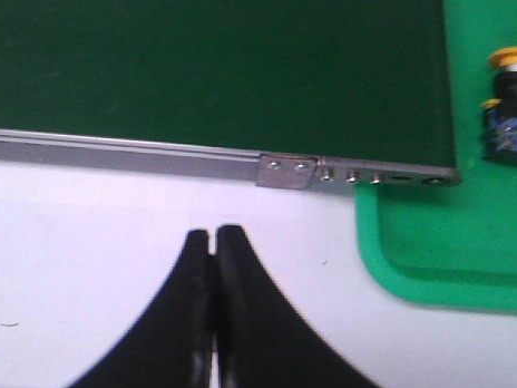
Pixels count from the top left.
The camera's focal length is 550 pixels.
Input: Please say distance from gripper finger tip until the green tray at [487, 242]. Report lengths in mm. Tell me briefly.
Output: 300 millimetres, roughly.
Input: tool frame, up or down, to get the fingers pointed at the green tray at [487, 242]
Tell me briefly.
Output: Go down.
